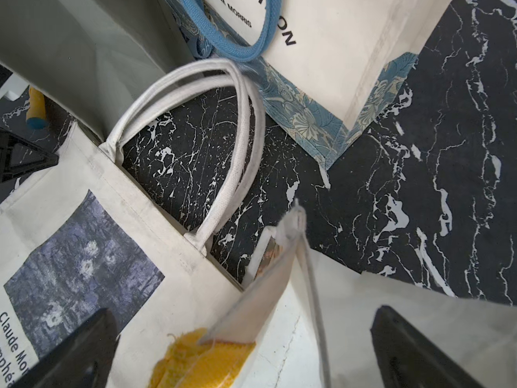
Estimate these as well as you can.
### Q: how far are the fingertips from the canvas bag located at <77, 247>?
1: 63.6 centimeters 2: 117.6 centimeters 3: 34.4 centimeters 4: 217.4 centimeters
3

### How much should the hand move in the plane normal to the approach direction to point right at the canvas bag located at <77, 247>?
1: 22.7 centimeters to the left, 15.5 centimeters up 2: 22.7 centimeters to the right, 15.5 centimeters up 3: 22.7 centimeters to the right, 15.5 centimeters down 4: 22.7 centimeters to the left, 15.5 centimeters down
4

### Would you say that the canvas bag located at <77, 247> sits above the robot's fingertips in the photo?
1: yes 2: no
1

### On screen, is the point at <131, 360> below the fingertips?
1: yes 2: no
1

